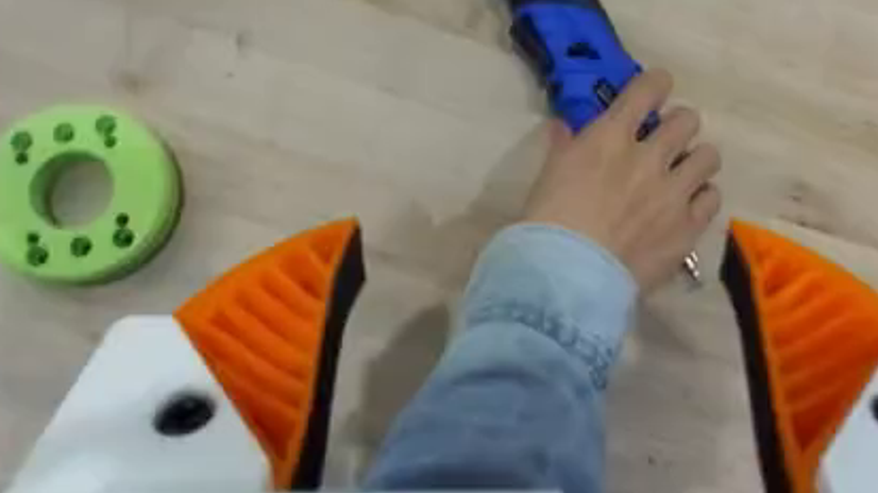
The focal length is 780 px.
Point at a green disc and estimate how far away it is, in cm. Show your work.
Position in the image: (90, 253)
Edges: (77, 107), (77, 281)
Size in pixels = 281 - 107 = 174 px
Physical size ≈ 8.6 cm
Distance from the camera = focal length · physical size / size in pixels = 780 · 8.6 / 174 = 38.6 cm
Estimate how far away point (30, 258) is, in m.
0.378
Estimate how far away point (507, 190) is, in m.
0.456
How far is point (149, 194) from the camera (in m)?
0.390
